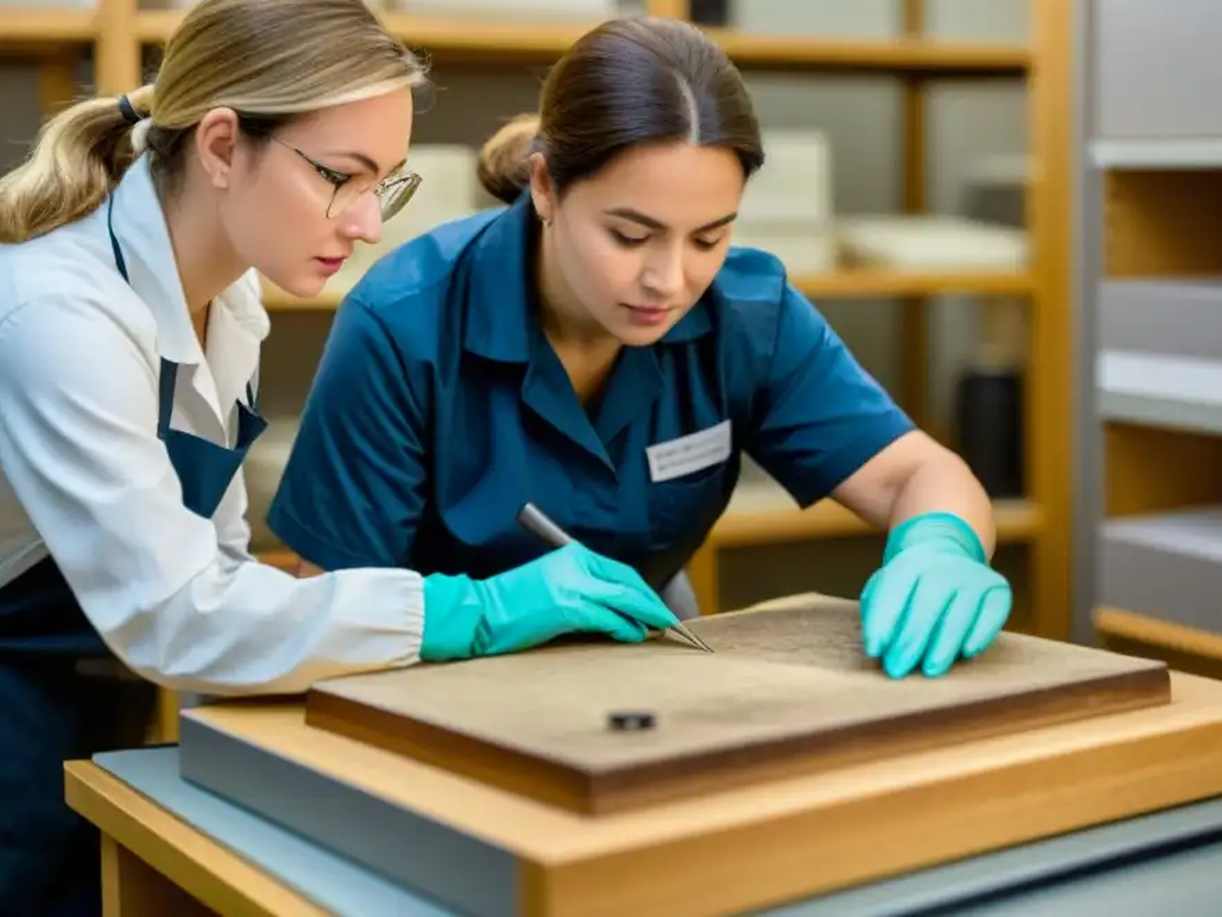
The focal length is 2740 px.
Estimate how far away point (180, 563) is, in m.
1.790
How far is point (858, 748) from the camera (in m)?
1.660
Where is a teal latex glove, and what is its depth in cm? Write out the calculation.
Location: (539, 607)
Edges: (426, 621), (653, 589)
Size in pixels = √((653 - 426)² + (621 - 589)²) = 229 px
Real size ≈ 15.6 cm
Depth = focal length · real size / size in pixels = 2740 · 15.6 / 229 = 186.7 cm
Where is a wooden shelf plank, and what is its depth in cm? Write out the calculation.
Location: (733, 40)
Edges: (137, 27), (1024, 63)
Size in pixels = √((1024 - 137)² + (63 - 27)²) = 888 px
Real size ≈ 104.2 cm
Depth = focal length · real size / size in pixels = 2740 · 104.2 / 888 = 321.5 cm
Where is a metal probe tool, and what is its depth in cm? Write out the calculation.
Location: (565, 539)
Edges: (521, 510), (712, 654)
Size in pixels = √((712 - 521)² + (654 - 510)²) = 239 px
Real size ≈ 17.6 cm
Depth = focal length · real size / size in pixels = 2740 · 17.6 / 239 = 201.8 cm
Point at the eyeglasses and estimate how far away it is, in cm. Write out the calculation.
Location: (360, 187)
Edges: (272, 139), (408, 200)
Size in pixels = √((408 - 272)² + (200 - 139)²) = 149 px
Real size ≈ 11.4 cm
Depth = focal length · real size / size in pixels = 2740 · 11.4 / 149 = 209.6 cm
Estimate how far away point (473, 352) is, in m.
2.163
